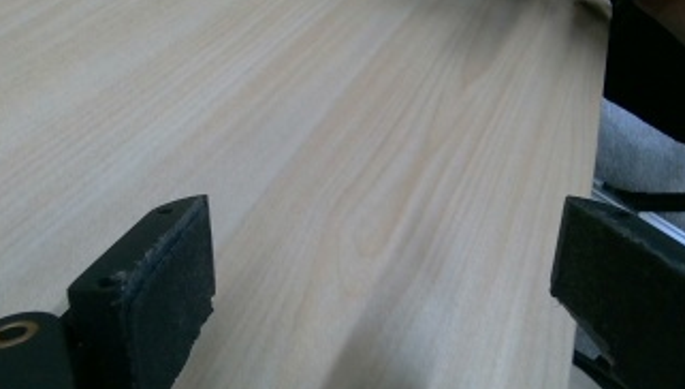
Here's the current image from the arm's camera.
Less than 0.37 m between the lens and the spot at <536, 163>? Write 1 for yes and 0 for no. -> 1
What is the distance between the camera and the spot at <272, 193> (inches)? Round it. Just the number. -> 5
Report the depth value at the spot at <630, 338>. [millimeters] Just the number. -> 77
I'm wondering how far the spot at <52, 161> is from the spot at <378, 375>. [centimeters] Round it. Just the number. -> 10
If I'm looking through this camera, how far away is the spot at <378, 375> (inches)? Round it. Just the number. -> 5
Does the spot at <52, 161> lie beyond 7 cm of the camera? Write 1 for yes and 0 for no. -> 1
